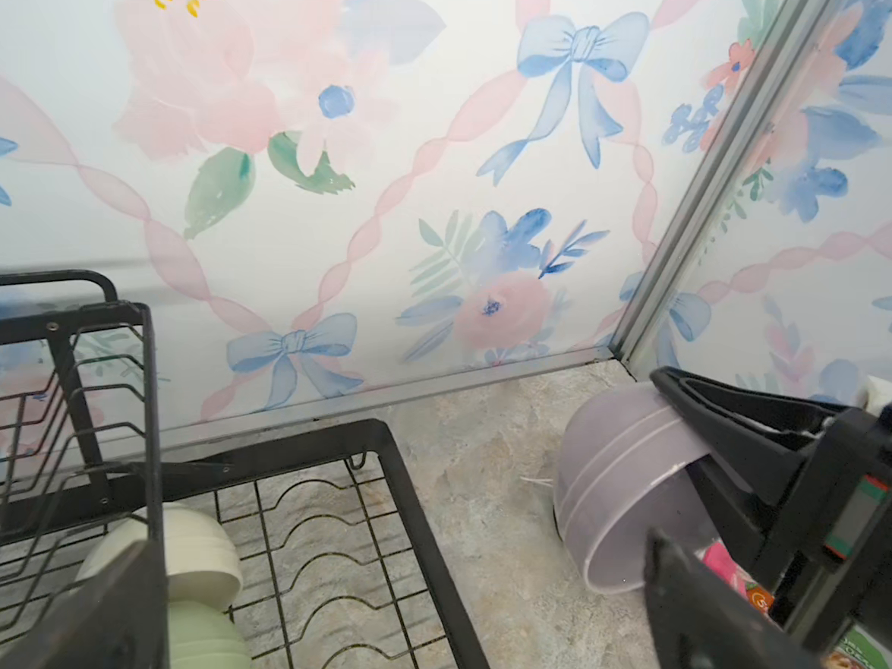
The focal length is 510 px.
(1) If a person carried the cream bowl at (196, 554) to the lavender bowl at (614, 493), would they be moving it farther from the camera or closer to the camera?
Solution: closer
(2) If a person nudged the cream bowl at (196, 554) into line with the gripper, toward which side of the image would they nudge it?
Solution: right
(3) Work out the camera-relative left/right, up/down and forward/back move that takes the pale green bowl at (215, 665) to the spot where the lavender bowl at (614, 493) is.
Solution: 0.209 metres to the right, 0.131 metres up, 0.081 metres back
